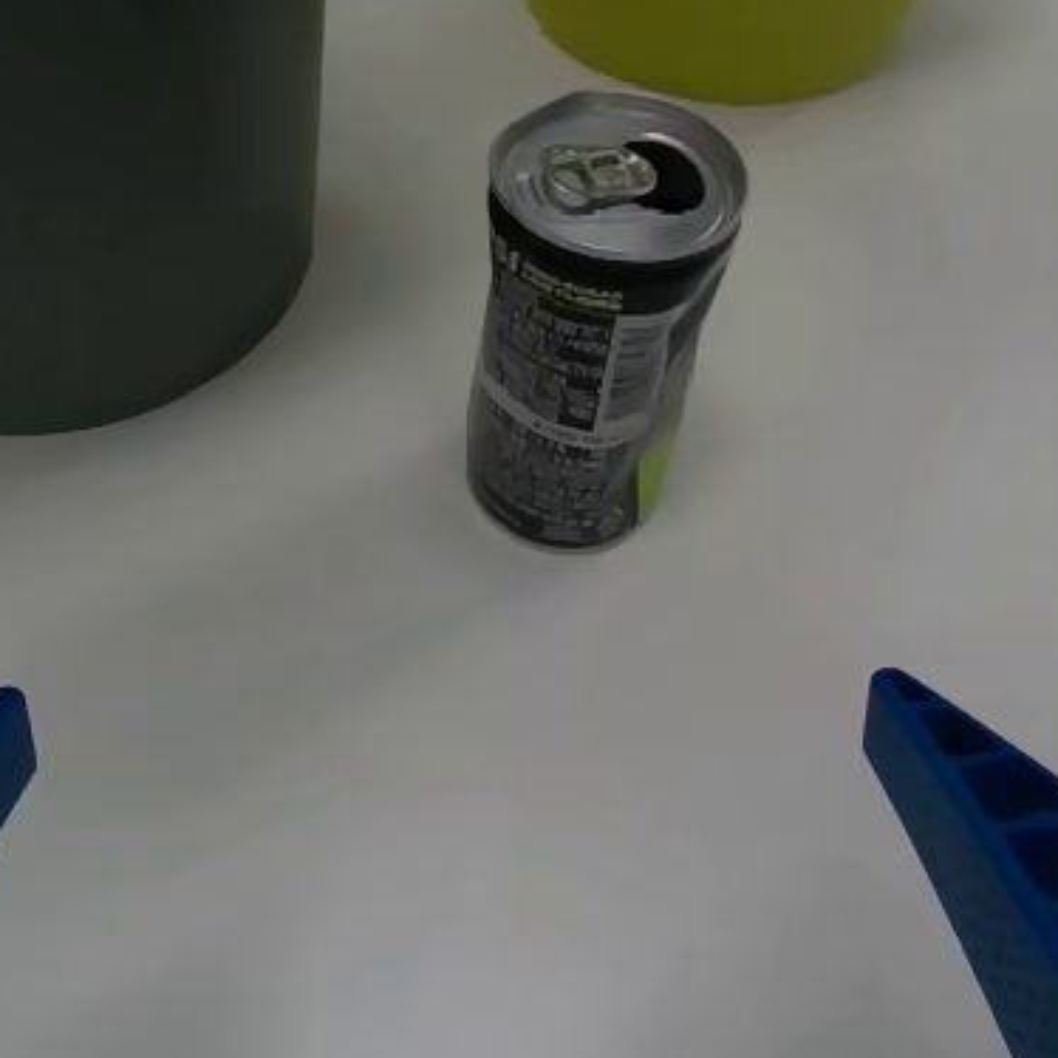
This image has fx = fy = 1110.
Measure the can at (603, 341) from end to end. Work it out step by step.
Actual size ≈ 11.2 cm
Edge pixels: (587, 549), (624, 95)
Size in pixels = √((624 - 587)² + (549 - 95)²) = 456 px
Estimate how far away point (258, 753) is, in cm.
24.9
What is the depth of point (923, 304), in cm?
35.0
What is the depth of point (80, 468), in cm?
29.8
